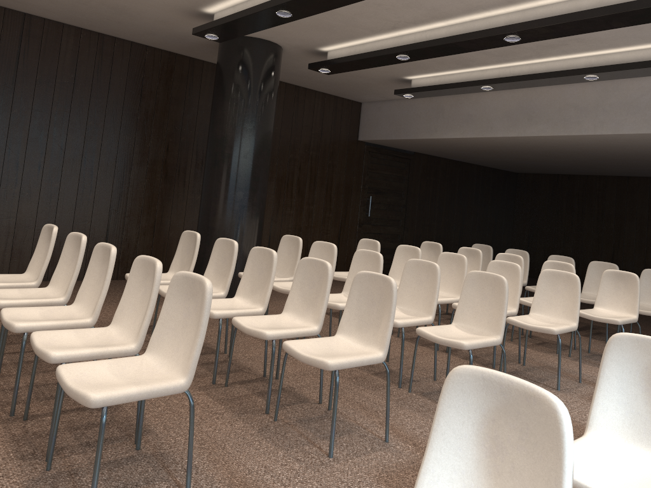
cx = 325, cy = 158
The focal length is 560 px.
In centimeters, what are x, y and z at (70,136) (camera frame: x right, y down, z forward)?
(-317, -27, 691)

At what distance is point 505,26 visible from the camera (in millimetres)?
4885

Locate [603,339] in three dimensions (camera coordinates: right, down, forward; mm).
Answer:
(3300, 2161, 6626)

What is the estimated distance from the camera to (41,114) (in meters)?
6.69

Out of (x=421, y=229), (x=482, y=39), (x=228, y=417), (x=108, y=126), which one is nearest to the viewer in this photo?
(x=228, y=417)

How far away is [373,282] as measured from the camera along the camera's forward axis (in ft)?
11.3

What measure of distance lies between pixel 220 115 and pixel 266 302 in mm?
3069

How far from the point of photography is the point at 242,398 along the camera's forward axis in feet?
11.7

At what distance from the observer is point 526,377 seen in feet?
15.4

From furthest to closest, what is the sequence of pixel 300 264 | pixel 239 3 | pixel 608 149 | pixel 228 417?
pixel 608 149 > pixel 239 3 > pixel 300 264 > pixel 228 417

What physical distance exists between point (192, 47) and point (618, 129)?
5.46 meters

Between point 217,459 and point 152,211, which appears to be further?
point 152,211

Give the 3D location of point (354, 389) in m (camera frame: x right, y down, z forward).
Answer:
(0.21, 1.64, 3.95)

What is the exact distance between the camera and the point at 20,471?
2.43 metres

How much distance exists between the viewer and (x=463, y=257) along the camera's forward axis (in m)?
5.74

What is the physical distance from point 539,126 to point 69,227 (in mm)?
6220

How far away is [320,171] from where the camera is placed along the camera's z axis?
9559mm

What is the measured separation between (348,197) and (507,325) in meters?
5.35

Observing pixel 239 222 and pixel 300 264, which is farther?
pixel 239 222

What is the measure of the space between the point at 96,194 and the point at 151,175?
30.1 inches

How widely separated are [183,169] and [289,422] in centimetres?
517
